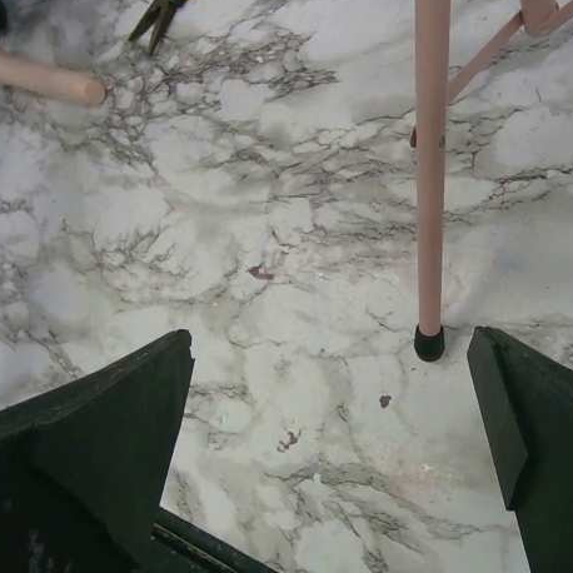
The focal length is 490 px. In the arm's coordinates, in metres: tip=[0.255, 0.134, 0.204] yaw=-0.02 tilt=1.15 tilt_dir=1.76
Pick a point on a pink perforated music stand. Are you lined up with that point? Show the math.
Pink perforated music stand: at (542, 15)
Going straight down, the gripper lands at: (472, 368)
Offset right in the image ≈ 0.067 m
Offset up in the image ≈ 0.196 m
Image right, in the arm's axes = (cos(yaw), sin(yaw)) = (cos(-0.02), sin(-0.02)) = (1.000, -0.020)
Image up, in the arm's axes = (-sin(yaw), cos(yaw)) = (0.020, 1.000)
Move = offset right * image right + offset up * image up = 0.067 * (1.000, -0.020) + 0.196 * (0.020, 1.000) = (0.071, 0.195) m
New position = tip + move = (0.255, 0.134) + (0.071, 0.195) = (0.326, 0.329) m
Length of the move = sqrt(0.071^2 + 0.195^2) = 0.208 m
Lined up (within 0.02 m)? 0.208 >= 0.02, so no
